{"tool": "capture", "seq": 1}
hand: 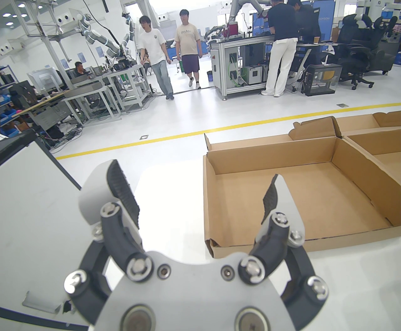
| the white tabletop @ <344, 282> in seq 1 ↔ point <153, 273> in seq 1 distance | 29 cm. |
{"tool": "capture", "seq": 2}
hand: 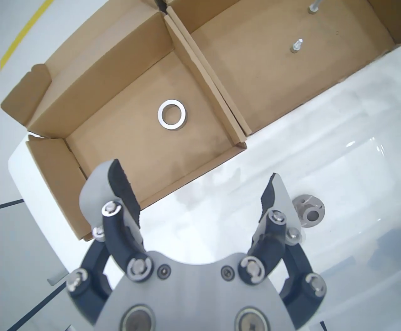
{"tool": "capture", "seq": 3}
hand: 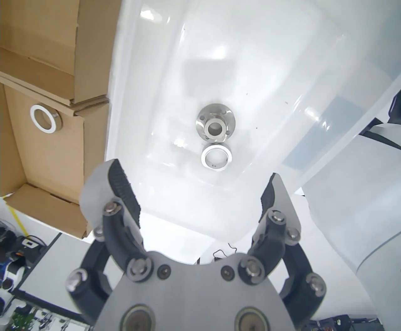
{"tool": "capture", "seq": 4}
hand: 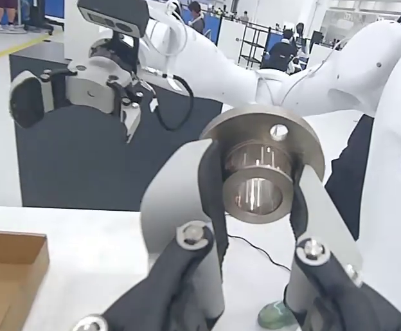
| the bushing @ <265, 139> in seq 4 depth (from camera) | 12 cm. |
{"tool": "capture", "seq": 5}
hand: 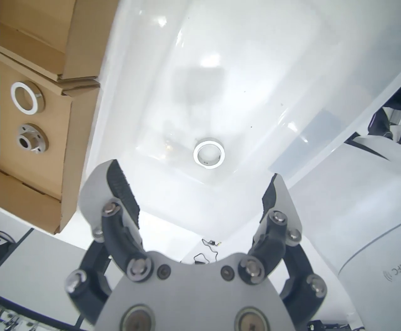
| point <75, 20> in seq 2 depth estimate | 35 cm. |
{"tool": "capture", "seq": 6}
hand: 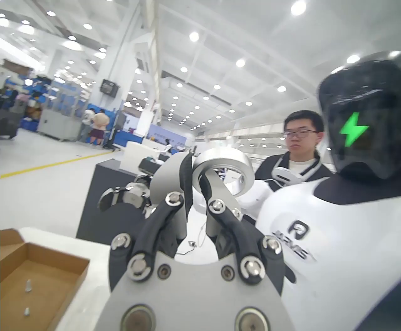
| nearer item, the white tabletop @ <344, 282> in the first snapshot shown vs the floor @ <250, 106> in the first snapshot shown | The white tabletop. |
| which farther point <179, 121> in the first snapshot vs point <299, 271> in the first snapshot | Point <179, 121> in the first snapshot. |
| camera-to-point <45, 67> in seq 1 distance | 326 cm. |
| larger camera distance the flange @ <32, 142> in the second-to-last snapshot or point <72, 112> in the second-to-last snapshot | The flange @ <32, 142> in the second-to-last snapshot. |
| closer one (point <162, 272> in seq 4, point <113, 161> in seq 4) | Point <162, 272> in seq 4. |
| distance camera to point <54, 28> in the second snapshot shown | 37 cm. |
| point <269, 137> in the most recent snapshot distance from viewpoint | 736 cm. |
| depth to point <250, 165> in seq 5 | 25 cm. |
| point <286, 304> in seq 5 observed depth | 6 cm. |
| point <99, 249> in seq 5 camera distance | 7 cm. |
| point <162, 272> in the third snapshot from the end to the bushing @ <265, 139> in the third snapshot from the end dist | 7 cm. |
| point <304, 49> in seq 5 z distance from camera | 16 cm. |
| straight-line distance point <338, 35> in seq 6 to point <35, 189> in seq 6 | 689 cm. |
